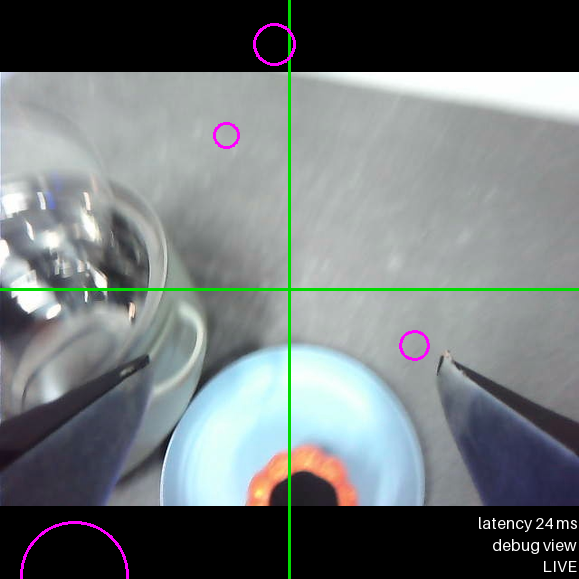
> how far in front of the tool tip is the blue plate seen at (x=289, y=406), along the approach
185 millimeters.
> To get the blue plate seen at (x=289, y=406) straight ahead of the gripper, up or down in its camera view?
Down.
